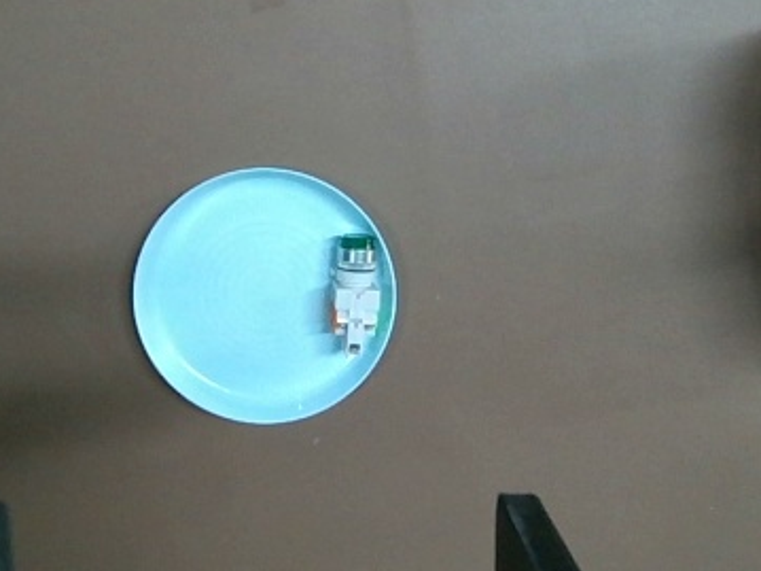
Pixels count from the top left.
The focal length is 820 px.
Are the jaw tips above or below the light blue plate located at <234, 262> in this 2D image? Below.
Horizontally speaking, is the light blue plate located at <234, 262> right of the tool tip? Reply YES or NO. NO.
